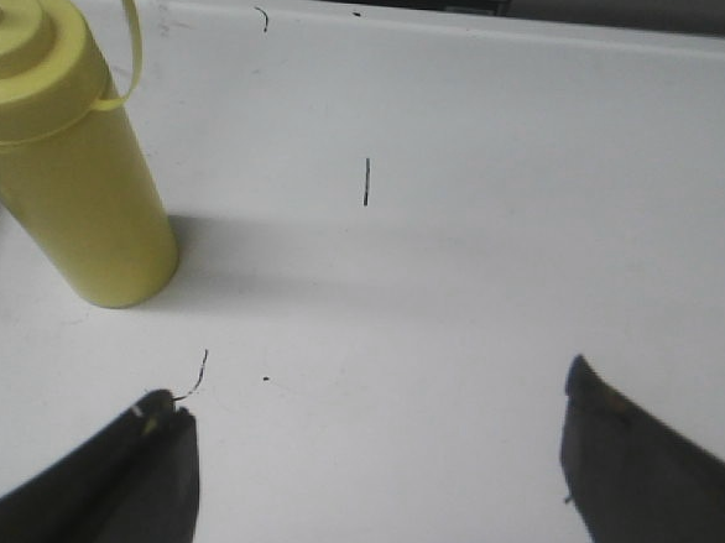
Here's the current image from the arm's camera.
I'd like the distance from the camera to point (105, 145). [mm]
244 millimetres from the camera.
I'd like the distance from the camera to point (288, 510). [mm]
302 millimetres from the camera.
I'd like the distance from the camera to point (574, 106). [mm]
440 millimetres from the camera.
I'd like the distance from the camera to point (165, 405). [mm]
103 millimetres from the camera.
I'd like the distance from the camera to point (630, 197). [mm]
405 millimetres from the camera.
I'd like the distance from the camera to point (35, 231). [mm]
275 millimetres from the camera.
